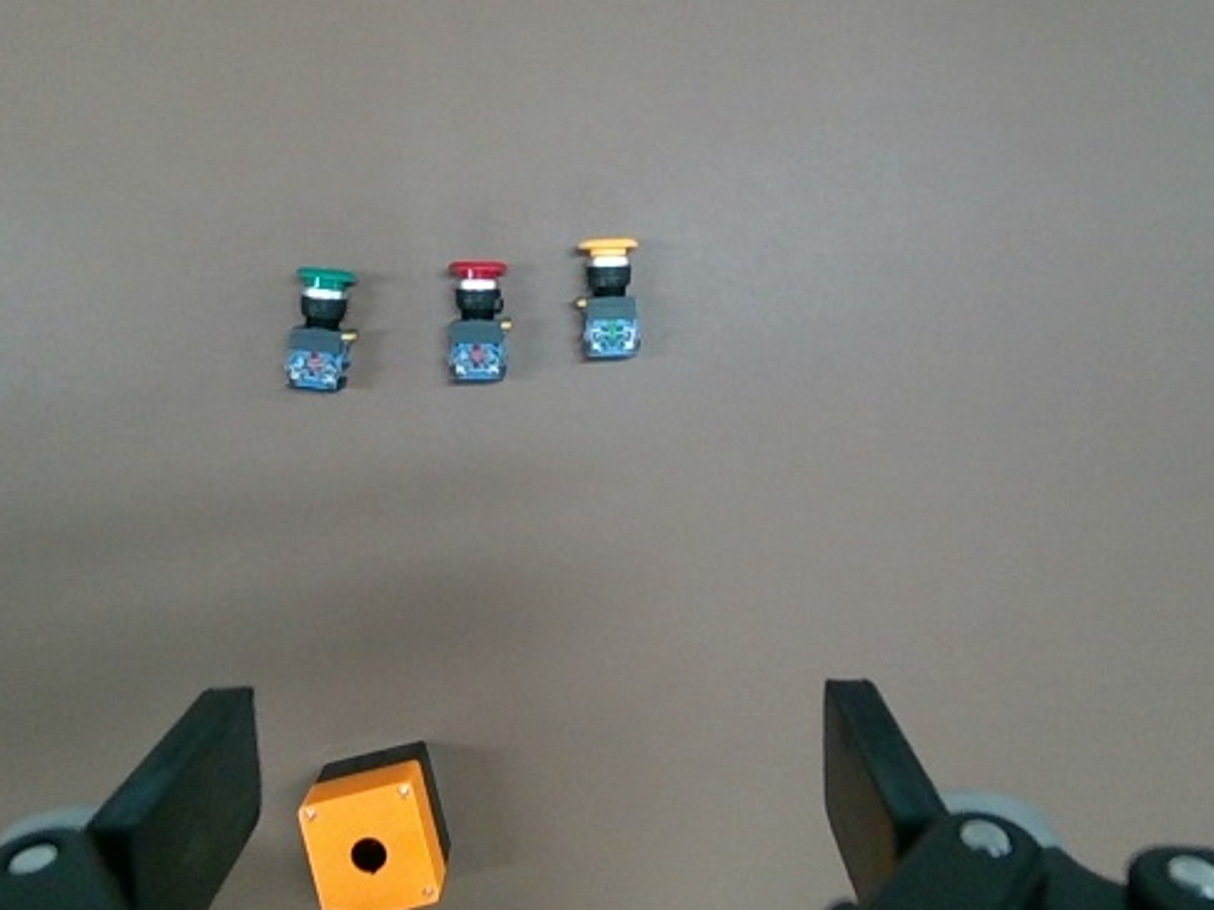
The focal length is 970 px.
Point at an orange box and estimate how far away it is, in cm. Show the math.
Location: (375, 826)
Opposite edges: (306, 852), (442, 819)
Size in pixels = sqrt((442 - 306)^2 + (852 - 819)^2) = 140 px
True size: about 8.2 cm
Distance from the camera = focal length * true size / size in pixels = 970 * 8.2 / 140 = 56.8 cm
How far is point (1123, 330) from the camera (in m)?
0.661
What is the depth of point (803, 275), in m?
0.653
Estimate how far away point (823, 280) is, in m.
0.654
